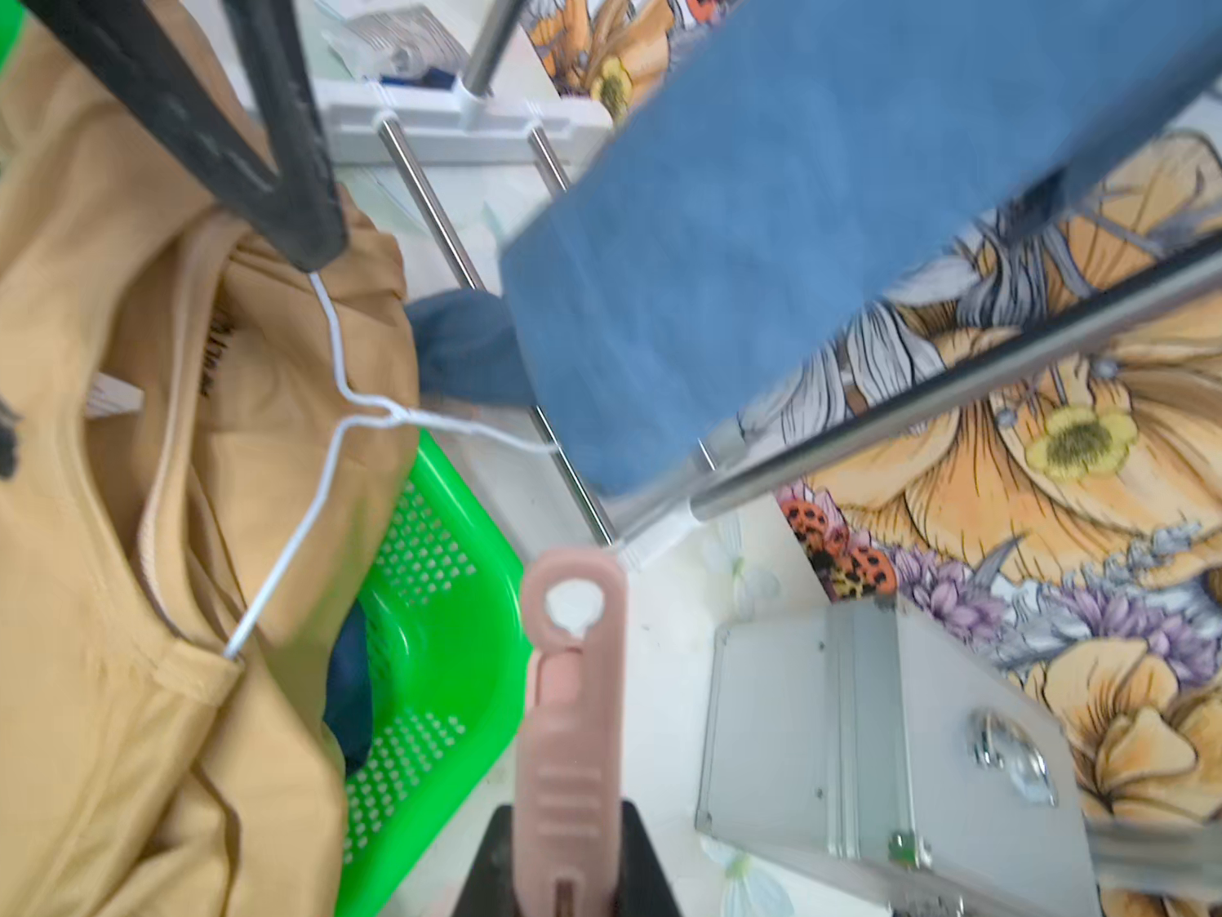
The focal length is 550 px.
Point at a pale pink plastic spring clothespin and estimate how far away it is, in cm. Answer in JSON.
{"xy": [567, 743], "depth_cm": 7.7}
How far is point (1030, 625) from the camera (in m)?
0.509
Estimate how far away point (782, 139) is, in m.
0.086
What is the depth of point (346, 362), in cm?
24.1
